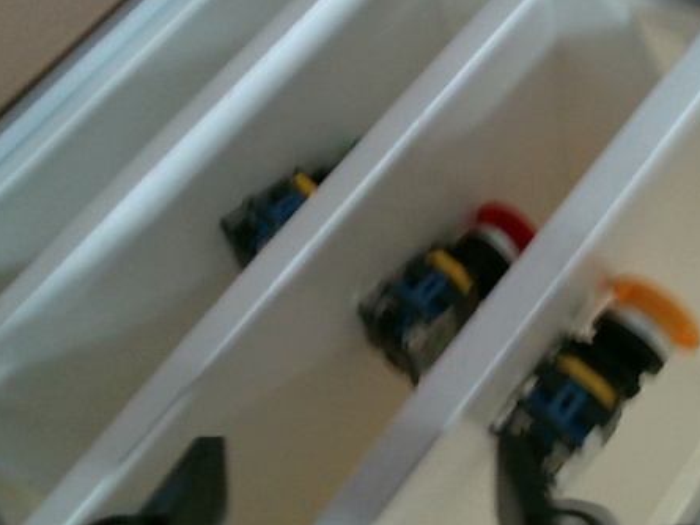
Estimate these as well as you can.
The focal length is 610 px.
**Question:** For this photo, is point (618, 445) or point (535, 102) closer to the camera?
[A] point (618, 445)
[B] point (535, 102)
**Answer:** B

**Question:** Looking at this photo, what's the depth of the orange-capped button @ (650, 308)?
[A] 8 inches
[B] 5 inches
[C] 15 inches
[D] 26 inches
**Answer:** A

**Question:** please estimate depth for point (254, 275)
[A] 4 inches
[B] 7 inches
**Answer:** B

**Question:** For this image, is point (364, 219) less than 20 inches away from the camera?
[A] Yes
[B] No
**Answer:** A

